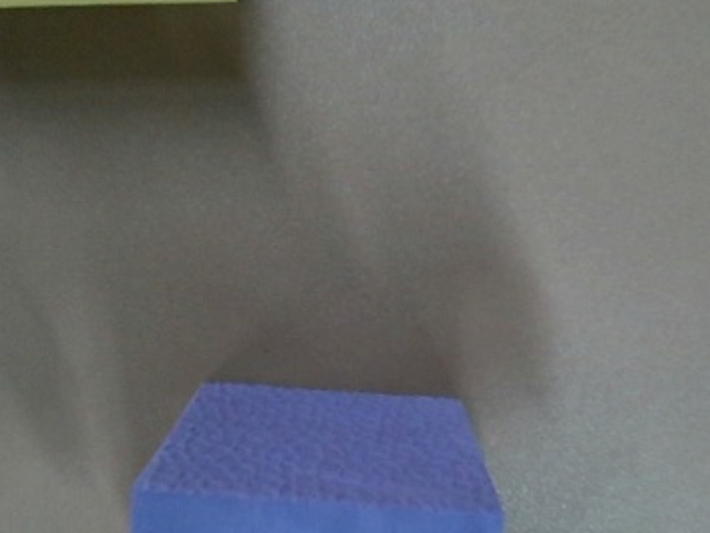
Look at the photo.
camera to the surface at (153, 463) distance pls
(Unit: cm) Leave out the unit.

13.2

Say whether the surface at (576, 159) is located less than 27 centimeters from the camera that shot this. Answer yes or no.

Yes.

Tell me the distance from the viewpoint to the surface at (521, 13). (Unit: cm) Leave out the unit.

17.1

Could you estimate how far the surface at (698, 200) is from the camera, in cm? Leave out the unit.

17.6

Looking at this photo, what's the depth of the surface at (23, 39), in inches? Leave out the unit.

6.8

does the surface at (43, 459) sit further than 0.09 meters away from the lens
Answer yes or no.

Yes.

